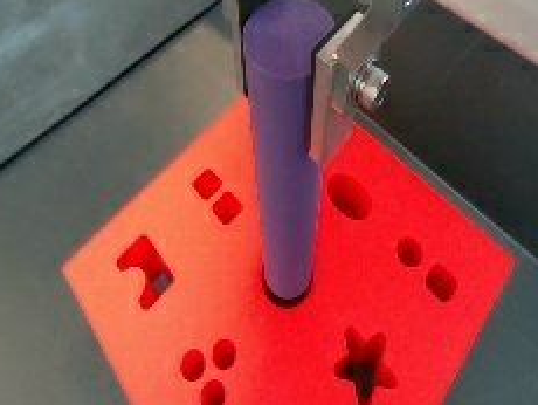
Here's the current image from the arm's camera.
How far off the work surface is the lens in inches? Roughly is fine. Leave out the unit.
11
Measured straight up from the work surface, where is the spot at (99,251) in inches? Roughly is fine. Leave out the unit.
2
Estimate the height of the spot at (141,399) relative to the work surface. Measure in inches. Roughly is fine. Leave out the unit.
2
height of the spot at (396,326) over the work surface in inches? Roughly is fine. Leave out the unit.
2
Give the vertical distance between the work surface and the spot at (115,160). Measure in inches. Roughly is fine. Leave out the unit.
0
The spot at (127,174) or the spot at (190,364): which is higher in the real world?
spot at (190,364)
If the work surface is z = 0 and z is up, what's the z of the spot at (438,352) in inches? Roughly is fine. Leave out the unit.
2
